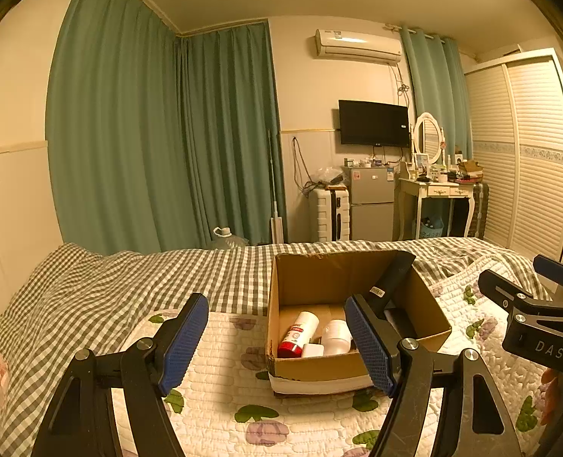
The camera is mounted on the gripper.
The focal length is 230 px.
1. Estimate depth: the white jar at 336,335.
Around 0.288 meters.
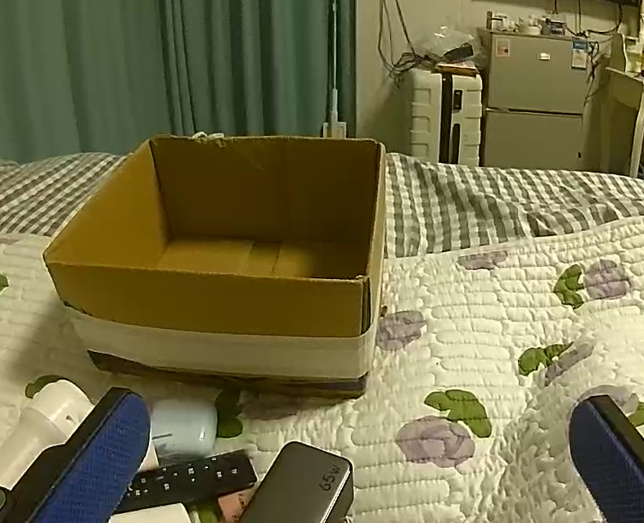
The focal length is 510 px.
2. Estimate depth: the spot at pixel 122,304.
Around 0.304 meters.
